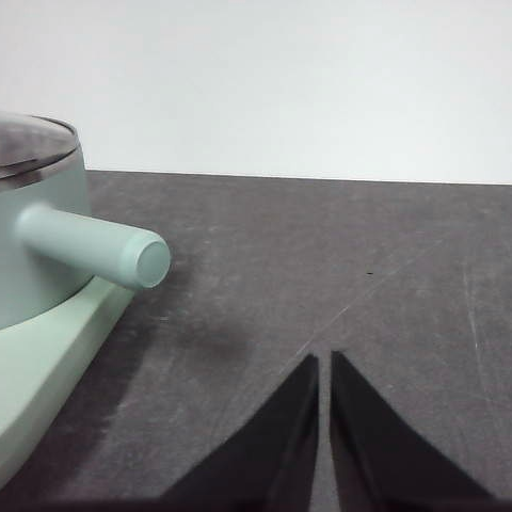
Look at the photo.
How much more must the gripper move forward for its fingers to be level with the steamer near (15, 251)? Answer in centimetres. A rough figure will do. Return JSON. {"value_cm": 14}
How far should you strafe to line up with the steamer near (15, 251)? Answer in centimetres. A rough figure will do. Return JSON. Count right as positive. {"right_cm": -17}
